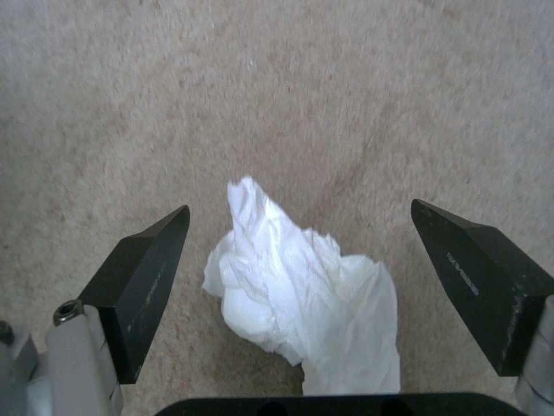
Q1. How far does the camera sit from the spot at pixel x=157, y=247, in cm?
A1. Around 10.1 centimeters

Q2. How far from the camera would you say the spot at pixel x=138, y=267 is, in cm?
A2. Around 8.8 centimeters

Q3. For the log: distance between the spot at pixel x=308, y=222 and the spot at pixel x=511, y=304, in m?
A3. Around 0.090 meters

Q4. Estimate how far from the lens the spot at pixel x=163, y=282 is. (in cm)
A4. Around 10.5 centimeters

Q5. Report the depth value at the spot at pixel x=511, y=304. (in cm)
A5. Around 7.9 centimeters

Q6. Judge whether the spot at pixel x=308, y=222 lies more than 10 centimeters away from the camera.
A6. Yes

